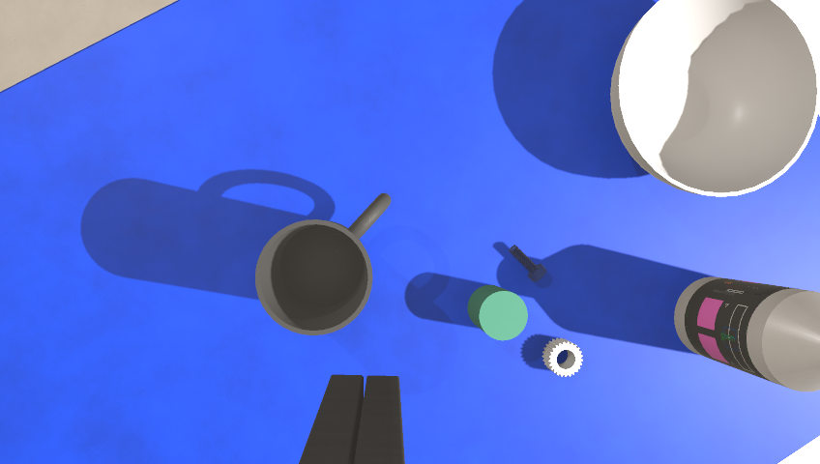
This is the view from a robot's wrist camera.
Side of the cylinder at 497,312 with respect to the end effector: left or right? Right
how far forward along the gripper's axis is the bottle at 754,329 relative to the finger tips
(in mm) About 237 mm
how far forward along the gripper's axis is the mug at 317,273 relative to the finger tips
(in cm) About 29.8 cm
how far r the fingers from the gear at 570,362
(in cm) About 37.0 cm
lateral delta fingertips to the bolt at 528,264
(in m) Right: 0.102 m
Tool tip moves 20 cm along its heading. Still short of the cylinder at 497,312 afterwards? Yes
